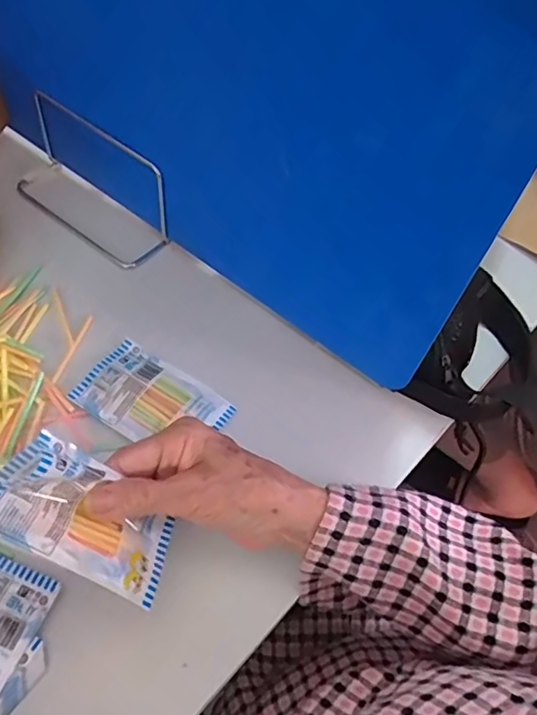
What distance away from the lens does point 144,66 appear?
1.317 feet

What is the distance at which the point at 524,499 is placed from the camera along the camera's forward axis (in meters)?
0.987

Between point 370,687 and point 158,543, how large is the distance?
0.532 ft

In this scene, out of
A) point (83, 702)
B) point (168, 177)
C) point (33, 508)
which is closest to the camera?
point (33, 508)

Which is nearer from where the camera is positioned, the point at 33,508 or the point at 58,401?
the point at 33,508

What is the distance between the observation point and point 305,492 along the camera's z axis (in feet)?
1.029

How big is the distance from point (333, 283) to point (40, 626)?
0.303 m

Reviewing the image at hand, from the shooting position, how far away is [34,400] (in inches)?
15.47

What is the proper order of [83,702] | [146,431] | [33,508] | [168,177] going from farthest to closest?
[168,177] → [146,431] → [83,702] → [33,508]

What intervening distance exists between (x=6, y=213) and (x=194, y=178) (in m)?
0.179

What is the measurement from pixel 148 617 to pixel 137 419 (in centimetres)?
12.7

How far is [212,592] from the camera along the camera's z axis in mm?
347

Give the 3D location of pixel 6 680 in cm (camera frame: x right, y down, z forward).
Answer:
(-14.3, 17.7, 30.5)

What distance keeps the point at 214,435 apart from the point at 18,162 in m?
0.367

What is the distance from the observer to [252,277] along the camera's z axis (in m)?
0.481

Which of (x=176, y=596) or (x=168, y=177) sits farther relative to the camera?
(x=168, y=177)

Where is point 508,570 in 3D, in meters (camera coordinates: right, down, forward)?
(0.144, 0.128, 0.335)

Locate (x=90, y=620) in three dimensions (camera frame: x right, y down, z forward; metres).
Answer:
(-0.106, 0.156, 0.331)

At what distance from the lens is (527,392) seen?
0.397 m

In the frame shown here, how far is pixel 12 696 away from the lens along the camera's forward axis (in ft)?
1.001

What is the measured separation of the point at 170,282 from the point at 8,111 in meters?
0.245

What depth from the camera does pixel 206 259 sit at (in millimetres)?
492

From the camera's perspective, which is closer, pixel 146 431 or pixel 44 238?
pixel 146 431
